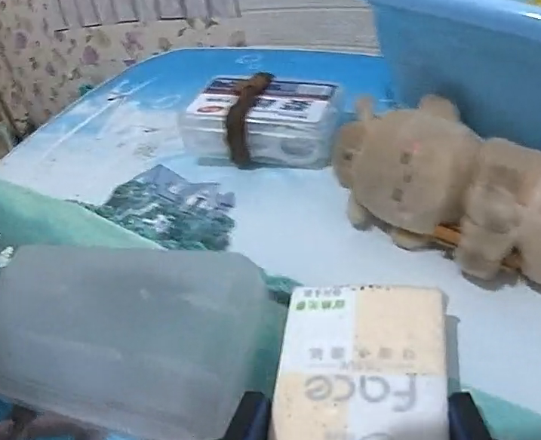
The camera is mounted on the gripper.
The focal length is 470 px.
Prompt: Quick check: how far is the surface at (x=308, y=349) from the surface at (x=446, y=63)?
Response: approx. 0.110 m

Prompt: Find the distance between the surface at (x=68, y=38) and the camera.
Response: approx. 1.168 m

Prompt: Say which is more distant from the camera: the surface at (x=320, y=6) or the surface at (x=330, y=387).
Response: the surface at (x=320, y=6)

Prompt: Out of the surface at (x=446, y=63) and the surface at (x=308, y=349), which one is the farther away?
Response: the surface at (x=446, y=63)

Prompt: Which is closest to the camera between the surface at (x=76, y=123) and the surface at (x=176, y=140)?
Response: the surface at (x=176, y=140)

